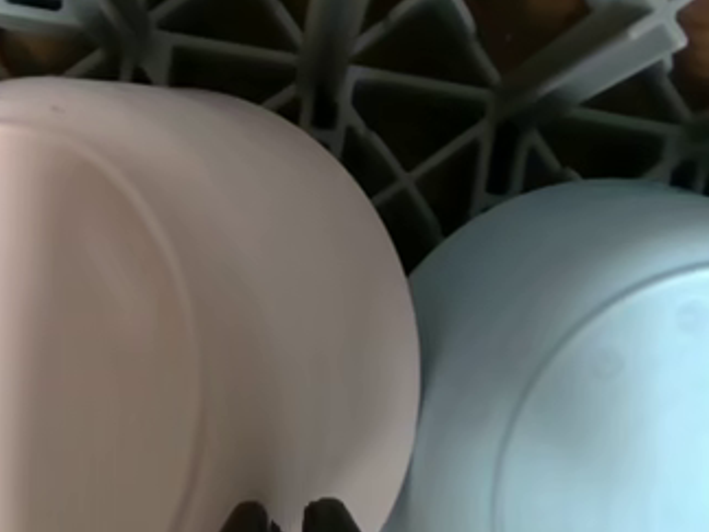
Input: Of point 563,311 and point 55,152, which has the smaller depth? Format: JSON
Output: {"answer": "point 55,152"}
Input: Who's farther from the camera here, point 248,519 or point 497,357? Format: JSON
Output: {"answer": "point 497,357"}
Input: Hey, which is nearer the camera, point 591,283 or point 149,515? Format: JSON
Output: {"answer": "point 149,515"}
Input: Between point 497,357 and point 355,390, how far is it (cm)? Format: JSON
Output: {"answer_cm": 2.6}
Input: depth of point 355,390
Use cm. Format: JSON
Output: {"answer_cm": 11.3}
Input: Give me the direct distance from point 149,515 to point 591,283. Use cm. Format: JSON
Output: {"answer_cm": 7.7}
